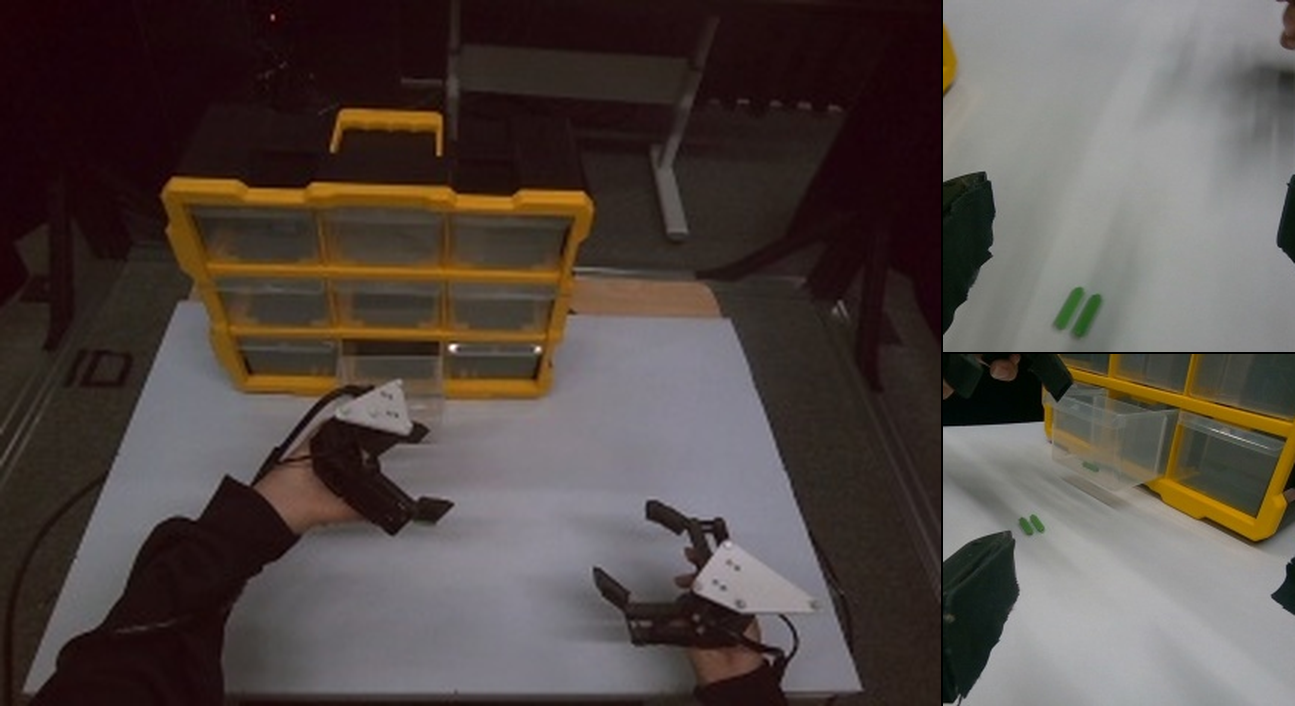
- Determine whether the point at (1055, 322) is positioned at a distance of less than 15 inches from the camera. Yes or no?
- yes
- Distance of the point at (1219, 29) from the lens? Answer in a sentence.
- The point at (1219, 29) sits about 14.4 inches away.
- depth from camera for the point at (1099, 320)
Tell me briefly.
- Looks like 7.4 inches.
- I'm checking: the point at (1097, 253) further than 4 inches from the camera? Yes or no?
- yes
- Which is farther from the spot the photo was taken from, the point at (1075, 204) or the point at (1113, 58)? Answer in a sentence.
- The point at (1113, 58) lies farther out.
